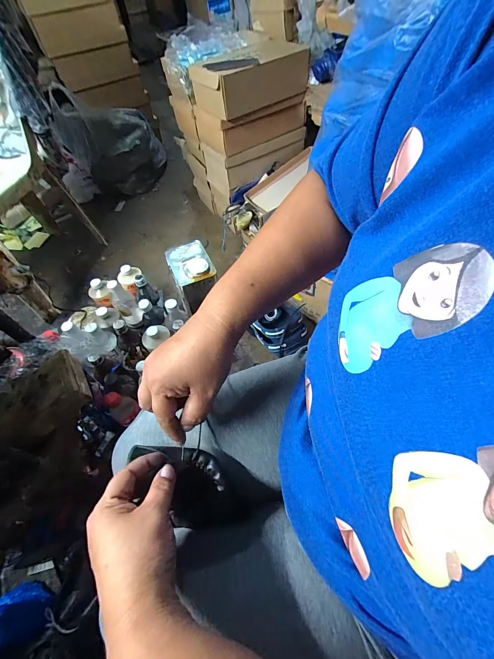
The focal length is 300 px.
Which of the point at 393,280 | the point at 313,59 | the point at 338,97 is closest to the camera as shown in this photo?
the point at 393,280

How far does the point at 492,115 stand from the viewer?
0.447 feet

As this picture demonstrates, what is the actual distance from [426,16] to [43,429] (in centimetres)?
87.3

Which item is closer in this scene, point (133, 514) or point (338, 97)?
point (133, 514)

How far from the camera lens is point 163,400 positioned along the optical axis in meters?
0.27

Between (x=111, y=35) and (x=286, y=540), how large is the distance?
1913 mm

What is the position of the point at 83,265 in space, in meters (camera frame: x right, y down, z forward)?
(-0.660, -0.258, 1.200)

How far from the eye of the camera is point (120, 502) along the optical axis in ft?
0.81

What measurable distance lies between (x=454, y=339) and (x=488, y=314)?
0.02 m

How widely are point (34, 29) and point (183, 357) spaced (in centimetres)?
175.5

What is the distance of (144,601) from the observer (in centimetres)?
18.9

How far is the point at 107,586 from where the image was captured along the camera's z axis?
0.20m

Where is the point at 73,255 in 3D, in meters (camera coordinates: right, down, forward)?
(-0.711, -0.305, 1.224)

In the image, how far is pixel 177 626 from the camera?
7.20 inches

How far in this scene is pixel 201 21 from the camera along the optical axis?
165.8 centimetres

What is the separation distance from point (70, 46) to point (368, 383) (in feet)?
6.24

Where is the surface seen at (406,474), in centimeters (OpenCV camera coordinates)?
(7.8, 7.1, 14.6)

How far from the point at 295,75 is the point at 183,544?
115.2cm

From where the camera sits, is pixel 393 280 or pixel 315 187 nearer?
pixel 393 280

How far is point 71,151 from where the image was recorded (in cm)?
133.6

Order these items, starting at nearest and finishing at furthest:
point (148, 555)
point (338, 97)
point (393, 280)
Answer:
point (393, 280) < point (148, 555) < point (338, 97)

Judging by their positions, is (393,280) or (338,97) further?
(338,97)

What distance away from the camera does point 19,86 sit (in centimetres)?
73.0
